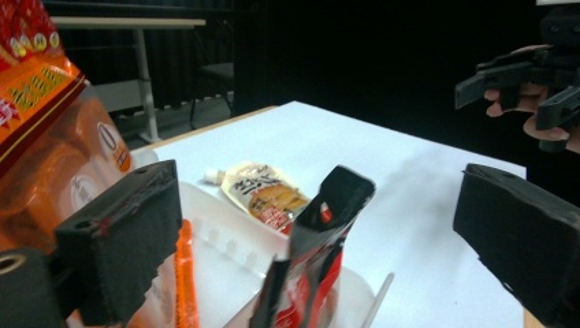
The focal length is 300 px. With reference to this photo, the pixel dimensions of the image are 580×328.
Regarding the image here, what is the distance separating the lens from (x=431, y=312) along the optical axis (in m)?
0.255

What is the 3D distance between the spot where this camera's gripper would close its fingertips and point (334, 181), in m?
0.041

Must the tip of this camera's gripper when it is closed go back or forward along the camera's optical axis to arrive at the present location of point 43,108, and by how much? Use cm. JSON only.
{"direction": "forward", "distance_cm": 2.9}

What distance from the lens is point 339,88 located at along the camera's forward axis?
56.21 inches

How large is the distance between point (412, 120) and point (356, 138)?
78.1cm

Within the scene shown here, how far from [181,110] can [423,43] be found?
1.920 metres

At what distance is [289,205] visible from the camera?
340 millimetres

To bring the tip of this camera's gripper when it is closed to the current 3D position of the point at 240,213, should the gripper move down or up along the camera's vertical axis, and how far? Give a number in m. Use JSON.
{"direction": "down", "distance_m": 0.037}

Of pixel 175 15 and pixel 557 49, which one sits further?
pixel 175 15

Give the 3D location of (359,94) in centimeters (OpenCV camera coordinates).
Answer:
(31.8, -32.2, 137.2)

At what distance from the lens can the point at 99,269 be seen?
0.059 m

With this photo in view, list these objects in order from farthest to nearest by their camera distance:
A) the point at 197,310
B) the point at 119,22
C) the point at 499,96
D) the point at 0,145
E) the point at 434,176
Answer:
the point at 119,22, the point at 434,176, the point at 499,96, the point at 197,310, the point at 0,145

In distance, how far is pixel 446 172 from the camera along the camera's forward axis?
1.606 ft

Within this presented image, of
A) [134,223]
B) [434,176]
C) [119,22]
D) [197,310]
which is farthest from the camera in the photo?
[119,22]

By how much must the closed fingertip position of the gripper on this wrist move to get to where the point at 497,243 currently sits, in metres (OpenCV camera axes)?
(0.045, 0.014, -0.035)

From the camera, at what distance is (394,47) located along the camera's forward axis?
120.9 cm

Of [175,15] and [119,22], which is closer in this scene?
[119,22]

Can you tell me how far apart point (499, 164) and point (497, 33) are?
721 millimetres

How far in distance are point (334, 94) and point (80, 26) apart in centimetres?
104.0

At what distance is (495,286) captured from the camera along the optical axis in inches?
11.28

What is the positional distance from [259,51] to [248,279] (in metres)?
1.465

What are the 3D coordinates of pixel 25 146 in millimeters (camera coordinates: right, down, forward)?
(-108, -7, 120)

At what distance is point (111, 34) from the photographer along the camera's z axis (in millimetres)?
1737

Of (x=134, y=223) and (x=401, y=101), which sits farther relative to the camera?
(x=401, y=101)

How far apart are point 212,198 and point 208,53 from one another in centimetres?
250.5

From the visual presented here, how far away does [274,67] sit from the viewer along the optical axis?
158.8 cm

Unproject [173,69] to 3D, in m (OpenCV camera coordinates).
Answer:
(-0.917, -0.750, 2.318)
